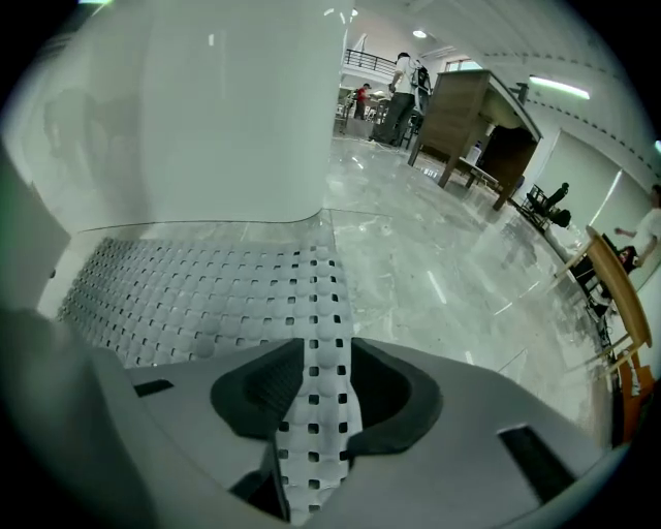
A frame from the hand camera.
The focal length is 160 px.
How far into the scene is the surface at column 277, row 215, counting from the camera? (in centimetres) 28.4
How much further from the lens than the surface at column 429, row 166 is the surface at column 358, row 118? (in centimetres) 118.2
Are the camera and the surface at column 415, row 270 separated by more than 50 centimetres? No.
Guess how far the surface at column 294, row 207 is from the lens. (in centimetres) 28.1
